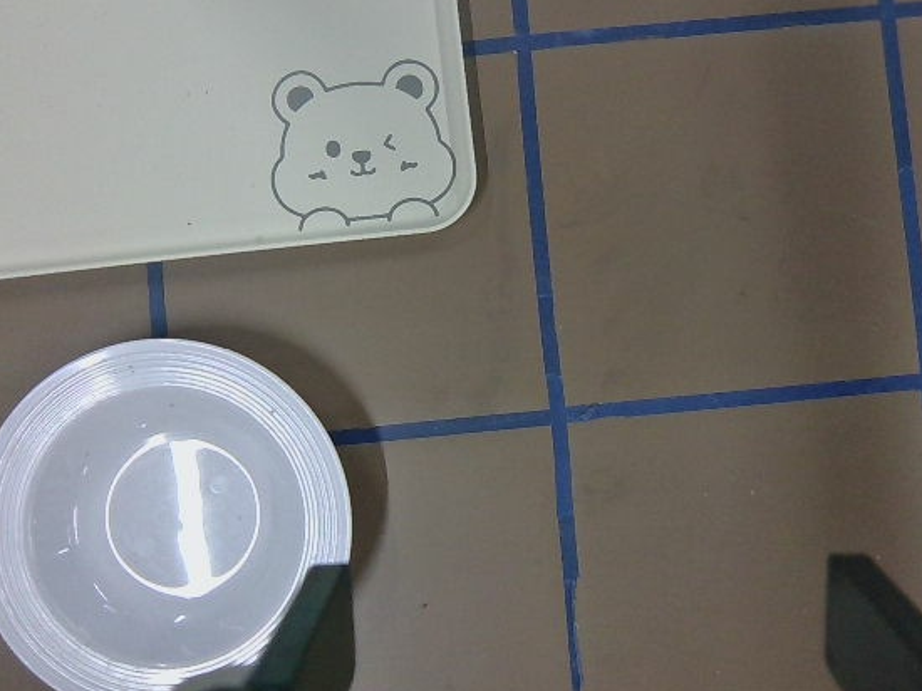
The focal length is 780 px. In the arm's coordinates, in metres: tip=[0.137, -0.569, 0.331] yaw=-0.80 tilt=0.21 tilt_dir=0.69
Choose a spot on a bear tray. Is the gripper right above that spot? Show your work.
Bear tray: pixel (188, 76)
Where the gripper would land: (540, 436)
Offset right in the picture ~ -0.218 m
Offset up in the picture ~ 0.231 m
Picture right, in the arm's axes = (cos(yaw), sin(yaw)) = (cos(-0.80), sin(-0.80)) = (0.697, -0.717)
Picture up, in the arm's axes = (-sin(yaw), cos(yaw)) = (0.717, 0.697)
Move = offset right * picture right + offset up * picture up = -0.218 * (0.697, -0.717) + 0.231 * (0.717, 0.697) = (0.014, 0.317) m
Target = tip + move = (0.137, -0.569) + (0.014, 0.317) = (0.151, -0.252) m
Length of the move = sqrt(0.014**2 + 0.317**2) = 0.317 m
Lined up (within 0.02 m)? 0.317 >= 0.02, so no
